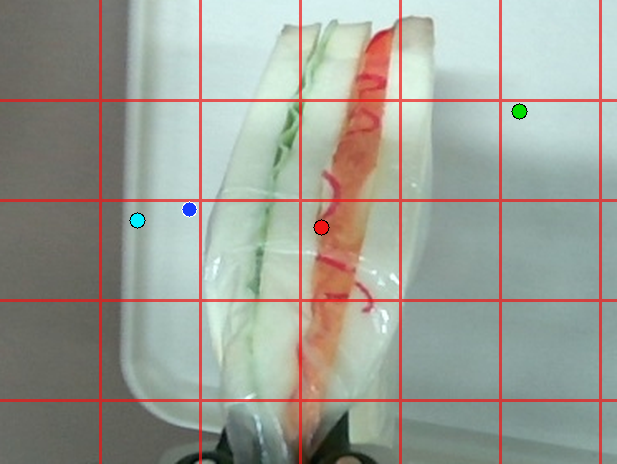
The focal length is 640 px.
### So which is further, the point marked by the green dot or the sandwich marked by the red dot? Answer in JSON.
{"answer": "point marked by the green dot"}

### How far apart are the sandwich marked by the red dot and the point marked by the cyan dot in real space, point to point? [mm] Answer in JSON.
{"answer_mm": 176}

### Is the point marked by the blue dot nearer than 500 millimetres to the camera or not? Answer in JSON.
{"answer": true}

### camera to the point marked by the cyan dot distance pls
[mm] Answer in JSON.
{"answer_mm": 303}

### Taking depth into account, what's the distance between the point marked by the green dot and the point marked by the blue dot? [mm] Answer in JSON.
{"answer_mm": 154}

